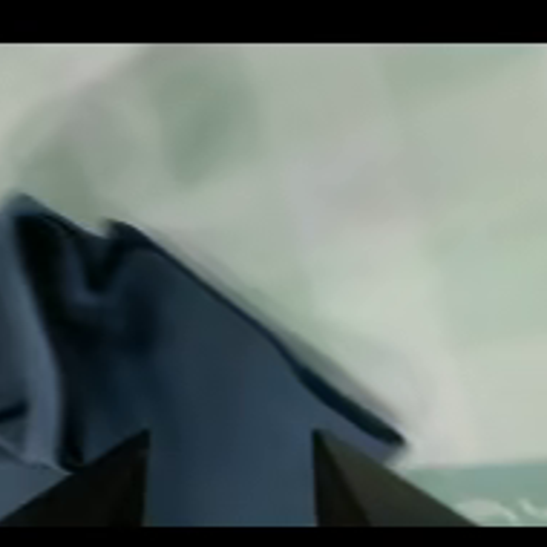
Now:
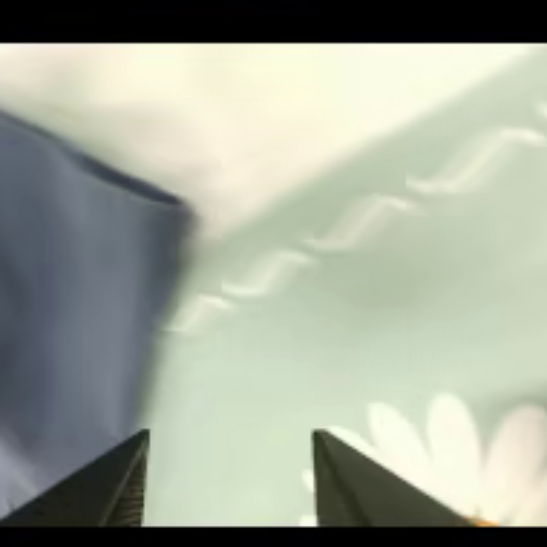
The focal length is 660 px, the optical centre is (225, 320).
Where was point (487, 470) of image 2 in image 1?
out of view
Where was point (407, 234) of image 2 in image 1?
out of view
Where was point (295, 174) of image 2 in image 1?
[527, 450]
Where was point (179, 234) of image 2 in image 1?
[378, 450]
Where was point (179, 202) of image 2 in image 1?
[389, 426]
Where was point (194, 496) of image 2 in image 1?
out of view
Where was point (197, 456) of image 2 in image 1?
out of view
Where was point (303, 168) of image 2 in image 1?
[539, 449]
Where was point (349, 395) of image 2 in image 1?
out of view
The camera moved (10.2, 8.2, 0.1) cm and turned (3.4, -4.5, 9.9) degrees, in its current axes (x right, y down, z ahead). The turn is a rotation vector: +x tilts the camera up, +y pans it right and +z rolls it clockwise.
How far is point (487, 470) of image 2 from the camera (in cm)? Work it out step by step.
Same point in image 1: out of view, so can't triangulate
Depth ≈ 21.1 cm
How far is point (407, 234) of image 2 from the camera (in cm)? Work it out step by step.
Same point in image 1: out of view, so can't triangulate
Depth ≈ 19.6 cm
